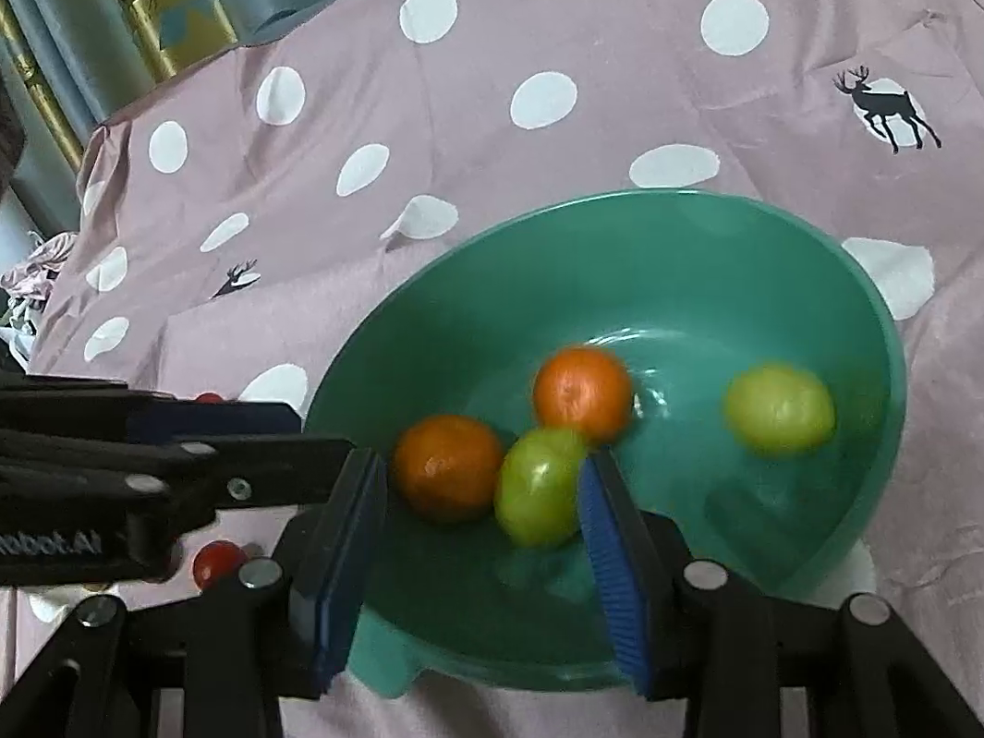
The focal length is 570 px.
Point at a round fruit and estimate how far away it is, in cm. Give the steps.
Position in the image: (443, 464)
Endpoints: (431, 520), (457, 416)
Size in the image = √((457 − 431)² + (520 − 416)²) = 107 px
Actual size ≈ 4.4 cm
Depth = focal length × actual size ÷ size in the image = 570 × 4.4 ÷ 107 = 23.4 cm
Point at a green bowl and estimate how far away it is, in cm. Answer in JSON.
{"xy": [700, 284], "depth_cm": 23.7}
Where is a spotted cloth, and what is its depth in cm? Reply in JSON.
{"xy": [783, 14], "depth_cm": 39.6}
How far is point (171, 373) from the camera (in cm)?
40.8
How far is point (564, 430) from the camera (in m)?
0.22
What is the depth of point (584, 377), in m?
0.23
